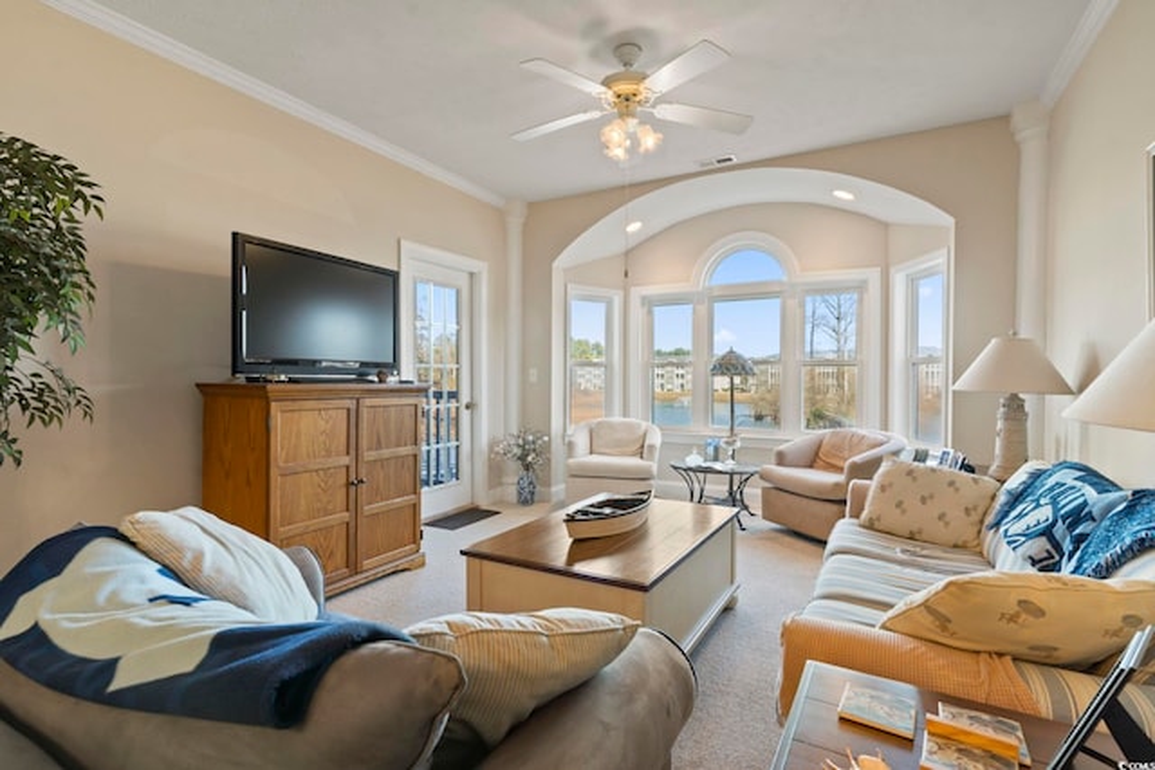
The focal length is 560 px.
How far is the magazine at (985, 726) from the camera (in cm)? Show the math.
Opposite edges: (937, 704), (1031, 758)
Physical size ~ 19.0 cm
Size in pixels = sqrt((1031 - 937)**2 + (758 - 704)**2) = 108 px
Depth = focal length * physical size / size in pixels = 560 * 19.0 / 108 = 98.5 cm
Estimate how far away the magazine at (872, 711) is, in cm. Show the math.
Opposite edges: (840, 698), (916, 721)
Physical size ~ 14.7 cm
Size in pixels = sqrt((916 - 840)**2 + (721 - 698)**2) = 79 px
Depth = focal length * physical size / size in pixels = 560 * 14.7 / 79 = 104.2 cm
